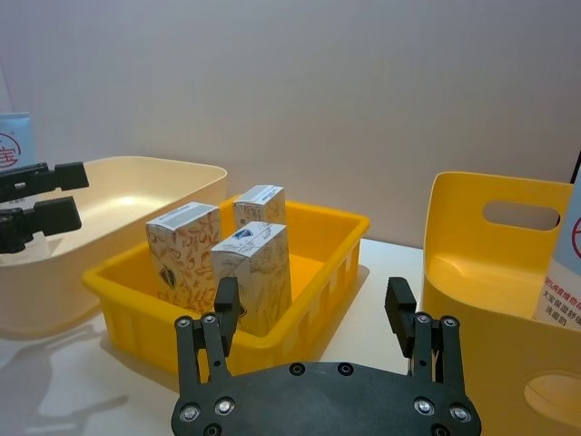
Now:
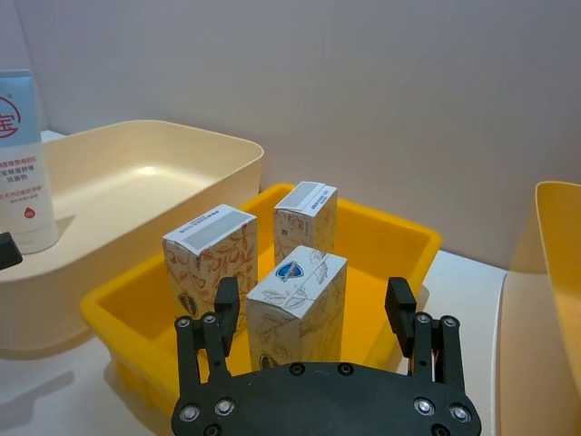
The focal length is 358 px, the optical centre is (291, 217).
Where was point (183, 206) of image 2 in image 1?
[160, 213]
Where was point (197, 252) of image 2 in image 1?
[173, 229]
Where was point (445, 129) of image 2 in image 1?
[368, 141]
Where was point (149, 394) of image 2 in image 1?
[139, 347]
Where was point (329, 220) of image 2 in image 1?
[278, 213]
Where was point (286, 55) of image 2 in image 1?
[239, 94]
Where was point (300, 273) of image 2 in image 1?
[250, 234]
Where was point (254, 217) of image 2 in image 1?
[217, 207]
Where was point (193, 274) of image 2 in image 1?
[171, 248]
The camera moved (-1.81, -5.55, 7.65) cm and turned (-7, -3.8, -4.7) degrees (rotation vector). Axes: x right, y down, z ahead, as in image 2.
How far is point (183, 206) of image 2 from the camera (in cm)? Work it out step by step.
Same point in image 1: (160, 213)
Lens distortion: small
Corrected for the turn = (160, 213) rotated by (7, 3.8, 4.7) degrees = (188, 160)
Shift in y = 160 − 206 = -46 px
Pixels from centre = 160 − 217 = -57 px
Depth = (focal length × move down − pixels from centre × move ahead) ÷ shift = (358 × (-5.55) − (-57) × 7.65) ÷ (-46) = (-1986.9 − (-436.05)) ÷ (-46) = -1550.85 ÷ (-46) = 33.7 cm
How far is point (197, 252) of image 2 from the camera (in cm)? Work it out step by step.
Same point in image 1: (173, 229)
Lens distortion: small
Corrected for the turn = (173, 229) rotated by (7, 3.8, 4.7) degrees = (199, 177)
Shift in y = 177 − 252 = -75 px
Pixels from centre = 177 − 217 = -40 px
Depth = (focal length × move down − pixels from centre × move ahead) ÷ shift = (358 × (-5.55) − (-40) × 7.65) ÷ (-75) = (-1986.9 − (-306)) ÷ (-75) = -1680.9 ÷ (-75) = 22.4 cm
